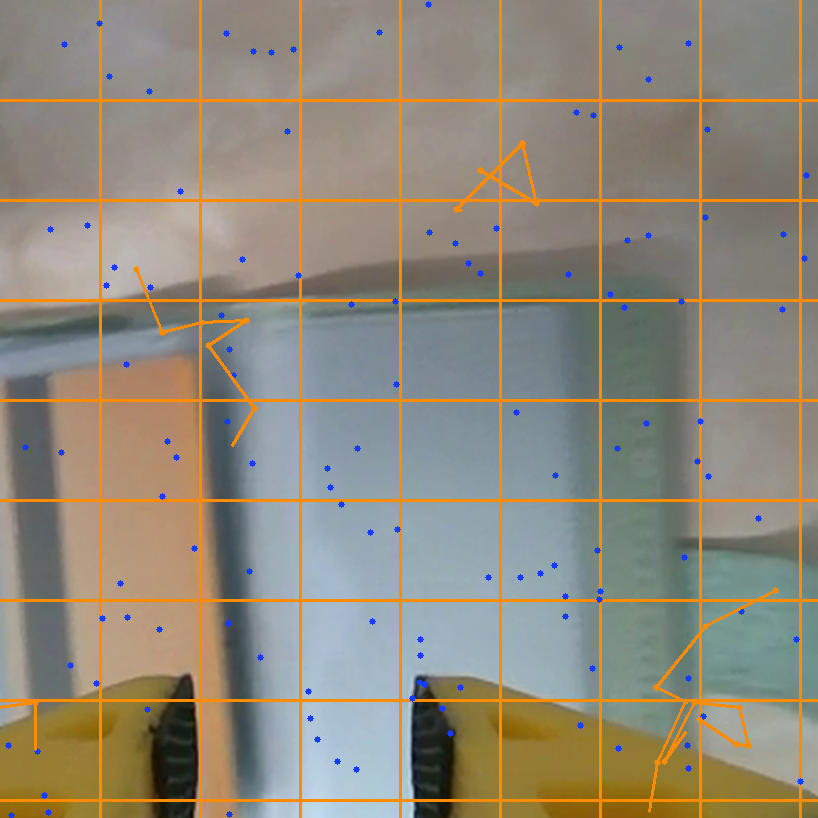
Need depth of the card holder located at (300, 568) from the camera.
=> 17.3 centimetres
